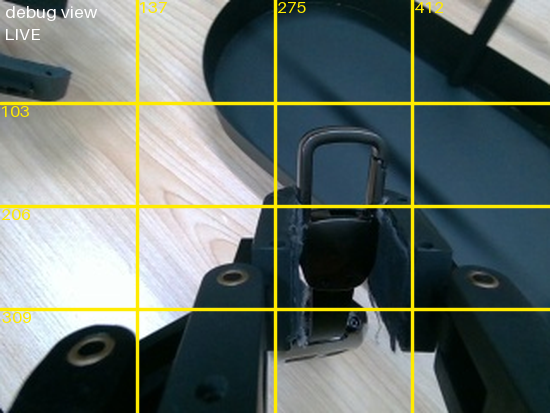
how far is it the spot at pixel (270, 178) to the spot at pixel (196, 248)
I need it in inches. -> 2.5
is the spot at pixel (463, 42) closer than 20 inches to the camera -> yes
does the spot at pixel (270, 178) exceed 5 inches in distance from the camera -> yes
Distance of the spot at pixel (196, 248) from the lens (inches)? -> 9.0
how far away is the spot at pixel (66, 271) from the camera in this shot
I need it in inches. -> 9.1
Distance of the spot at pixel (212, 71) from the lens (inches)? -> 10.5
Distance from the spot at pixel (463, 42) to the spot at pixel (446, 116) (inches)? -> 1.9
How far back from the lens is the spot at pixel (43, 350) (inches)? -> 8.4
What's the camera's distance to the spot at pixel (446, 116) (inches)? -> 9.8
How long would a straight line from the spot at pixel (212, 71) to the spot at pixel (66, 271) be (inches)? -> 6.3
